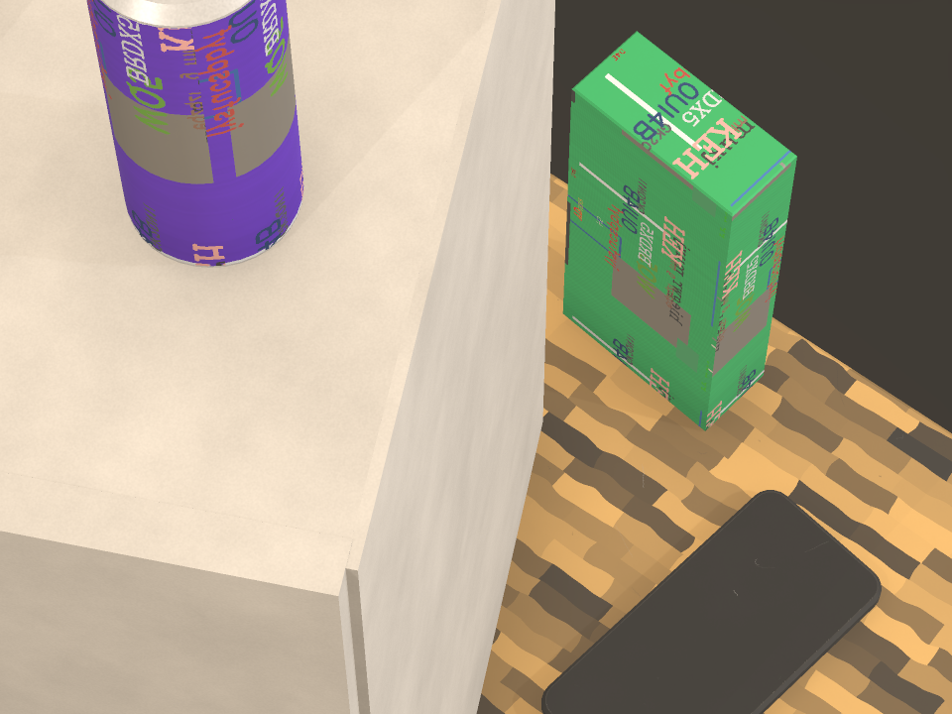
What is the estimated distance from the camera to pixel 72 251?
972 millimetres

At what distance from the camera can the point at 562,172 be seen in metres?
2.256

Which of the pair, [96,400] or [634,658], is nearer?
[96,400]

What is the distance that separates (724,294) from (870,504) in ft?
0.485

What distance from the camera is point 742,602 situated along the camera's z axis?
142.2 centimetres

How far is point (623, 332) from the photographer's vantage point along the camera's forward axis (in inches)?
57.55

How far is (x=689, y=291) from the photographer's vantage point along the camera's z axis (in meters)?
1.381

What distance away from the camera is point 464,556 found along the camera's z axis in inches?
48.24

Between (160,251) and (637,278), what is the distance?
0.474 meters

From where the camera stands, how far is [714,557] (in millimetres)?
1432

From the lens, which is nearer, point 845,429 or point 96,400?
point 96,400

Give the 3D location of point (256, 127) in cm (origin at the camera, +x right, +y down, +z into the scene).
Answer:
(-6.1, -6.3, 90.8)

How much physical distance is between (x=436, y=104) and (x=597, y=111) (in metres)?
0.340

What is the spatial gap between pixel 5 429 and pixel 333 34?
0.536 feet

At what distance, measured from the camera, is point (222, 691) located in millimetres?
1001

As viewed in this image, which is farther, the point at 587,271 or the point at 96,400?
the point at 587,271

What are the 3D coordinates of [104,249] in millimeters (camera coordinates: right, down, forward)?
(-110, -32, 972)

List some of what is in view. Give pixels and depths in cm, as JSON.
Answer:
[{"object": "phone", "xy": [726, 622], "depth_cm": 141.7}]
